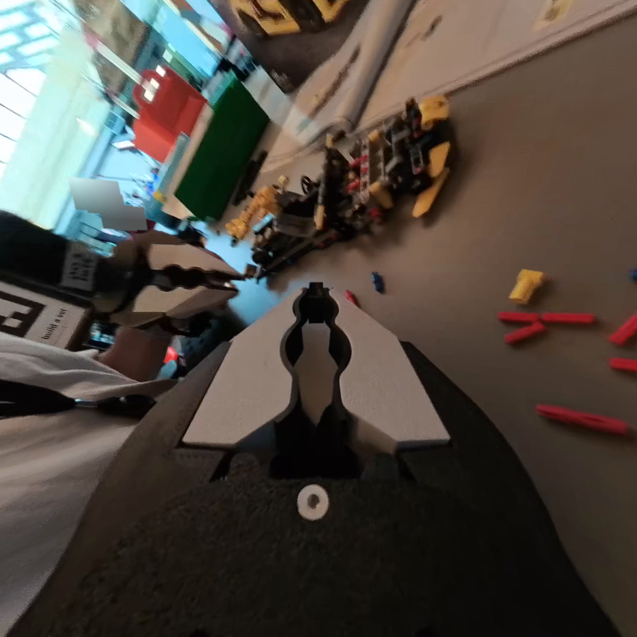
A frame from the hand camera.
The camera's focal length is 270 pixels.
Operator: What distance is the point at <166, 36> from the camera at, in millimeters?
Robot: 4333
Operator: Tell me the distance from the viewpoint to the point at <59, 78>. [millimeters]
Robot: 4297
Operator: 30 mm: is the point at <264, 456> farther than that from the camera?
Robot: yes
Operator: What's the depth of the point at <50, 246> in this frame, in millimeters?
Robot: 216
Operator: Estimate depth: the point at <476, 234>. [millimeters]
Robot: 158
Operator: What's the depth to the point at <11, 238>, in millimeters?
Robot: 190
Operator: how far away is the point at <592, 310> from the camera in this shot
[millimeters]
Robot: 110
